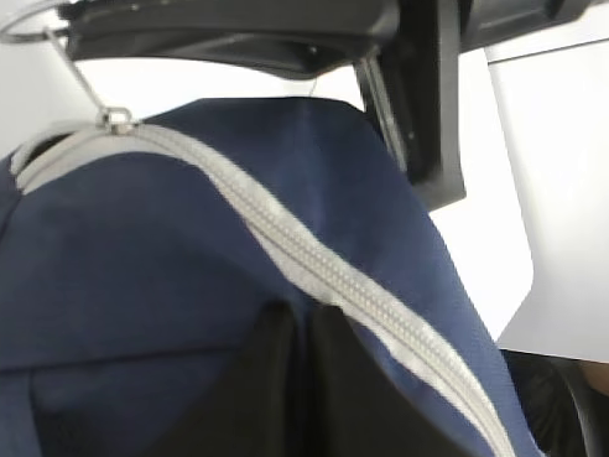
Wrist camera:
### Is the surface at (524, 159) less than 170cm away from where the picture was taken? True or false?
True.

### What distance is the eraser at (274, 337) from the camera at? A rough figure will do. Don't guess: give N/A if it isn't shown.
N/A

### Need the farther of the zipper at (306, 269) and the surface at (173, 93) from the camera. Don't guess: give N/A if it isn't shown.
The surface at (173, 93) is more distant.

